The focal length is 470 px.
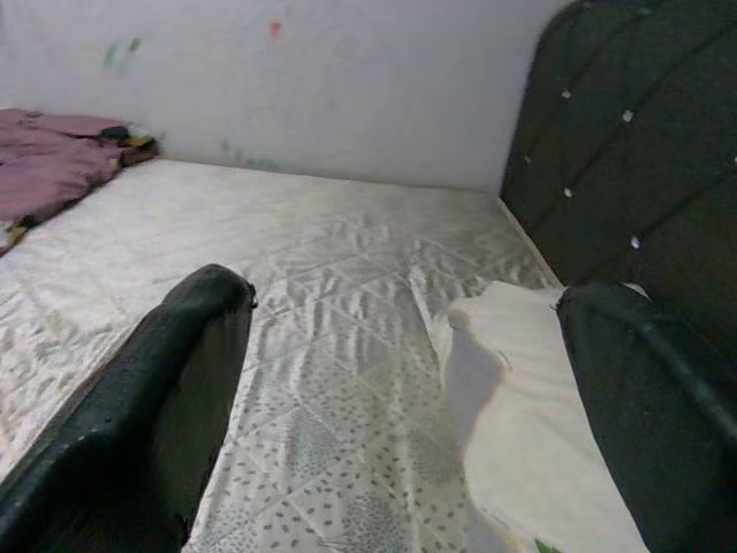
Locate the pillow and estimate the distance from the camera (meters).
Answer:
[518, 393], 0.487 meters

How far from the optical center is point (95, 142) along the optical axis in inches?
49.79

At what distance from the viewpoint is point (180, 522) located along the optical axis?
70 mm

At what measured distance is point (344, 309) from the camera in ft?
2.718

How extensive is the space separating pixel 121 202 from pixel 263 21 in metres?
0.603

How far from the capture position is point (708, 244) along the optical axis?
24.40 inches

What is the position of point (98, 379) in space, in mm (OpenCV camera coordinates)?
(-35, 14, 61)

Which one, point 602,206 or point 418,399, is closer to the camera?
point 418,399

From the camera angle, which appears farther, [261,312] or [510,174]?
[510,174]

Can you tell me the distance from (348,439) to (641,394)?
0.547 m

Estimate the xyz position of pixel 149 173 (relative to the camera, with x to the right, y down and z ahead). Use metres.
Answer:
(-0.601, -0.271, 1.282)

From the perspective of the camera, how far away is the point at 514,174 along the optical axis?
4.271ft

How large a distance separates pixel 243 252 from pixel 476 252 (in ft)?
1.687

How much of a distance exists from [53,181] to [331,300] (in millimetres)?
742

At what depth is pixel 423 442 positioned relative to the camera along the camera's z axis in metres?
0.595

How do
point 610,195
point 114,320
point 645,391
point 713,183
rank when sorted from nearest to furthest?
point 645,391 → point 713,183 → point 114,320 → point 610,195

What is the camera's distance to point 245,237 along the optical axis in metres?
1.021

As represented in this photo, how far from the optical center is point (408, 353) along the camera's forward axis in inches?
29.35
